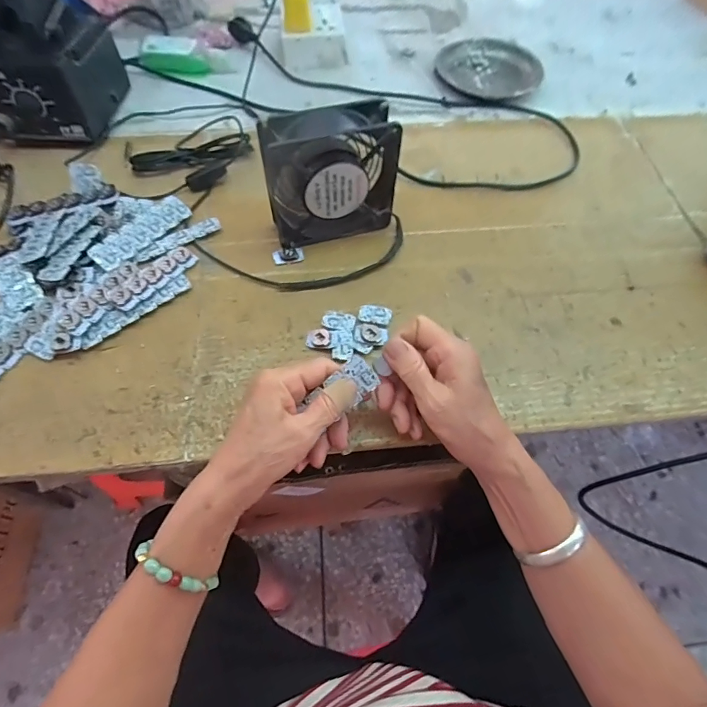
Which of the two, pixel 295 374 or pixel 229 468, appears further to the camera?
pixel 295 374

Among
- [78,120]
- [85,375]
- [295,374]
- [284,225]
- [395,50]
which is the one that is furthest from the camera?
[395,50]

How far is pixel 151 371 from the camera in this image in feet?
1.23

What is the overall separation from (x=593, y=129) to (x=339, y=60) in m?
0.35

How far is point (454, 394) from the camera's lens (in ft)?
1.00

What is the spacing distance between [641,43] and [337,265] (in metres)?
0.65

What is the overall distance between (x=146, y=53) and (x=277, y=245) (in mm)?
378

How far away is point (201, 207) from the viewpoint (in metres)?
0.47

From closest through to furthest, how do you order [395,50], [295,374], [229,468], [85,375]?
[229,468]
[295,374]
[85,375]
[395,50]

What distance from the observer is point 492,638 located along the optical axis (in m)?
0.46

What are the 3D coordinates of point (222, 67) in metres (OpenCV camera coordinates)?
(-0.180, -0.392, 0.596)

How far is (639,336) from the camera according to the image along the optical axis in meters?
0.41

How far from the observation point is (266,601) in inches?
36.23

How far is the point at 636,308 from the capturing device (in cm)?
42.4

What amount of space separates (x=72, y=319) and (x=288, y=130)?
0.817 ft

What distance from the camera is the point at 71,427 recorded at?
1.155 feet

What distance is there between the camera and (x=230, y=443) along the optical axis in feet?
0.93

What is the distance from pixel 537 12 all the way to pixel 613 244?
0.49 m

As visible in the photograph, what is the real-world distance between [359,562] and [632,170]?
90.3cm

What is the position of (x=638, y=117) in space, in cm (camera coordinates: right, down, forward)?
(37.8, -31.3, 57.7)

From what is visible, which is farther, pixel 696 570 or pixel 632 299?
pixel 696 570

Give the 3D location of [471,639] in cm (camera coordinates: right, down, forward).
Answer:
(12.8, 30.9, 47.0)
